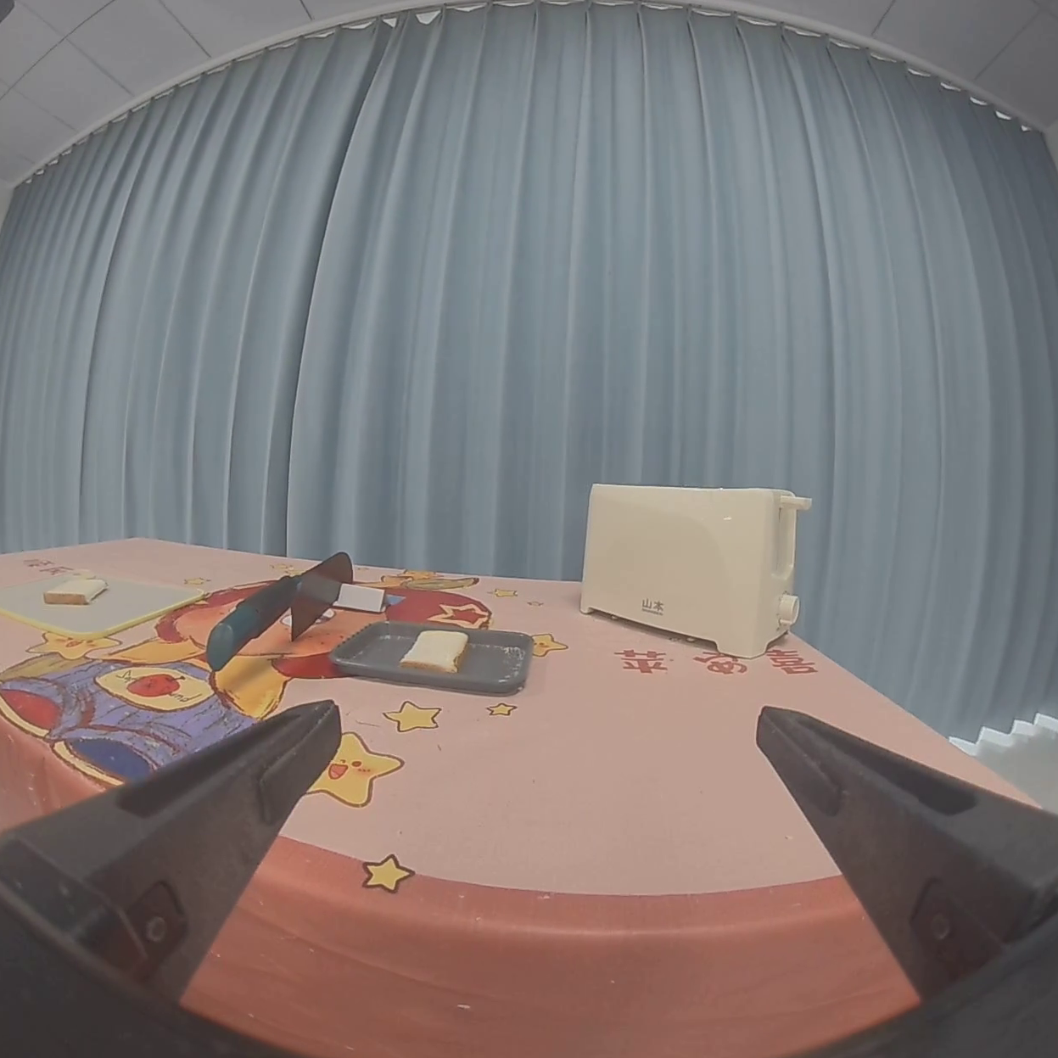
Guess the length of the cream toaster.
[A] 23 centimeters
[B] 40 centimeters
[A] 23 centimeters
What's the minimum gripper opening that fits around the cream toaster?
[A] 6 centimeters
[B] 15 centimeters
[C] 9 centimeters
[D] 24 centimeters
[B] 15 centimeters
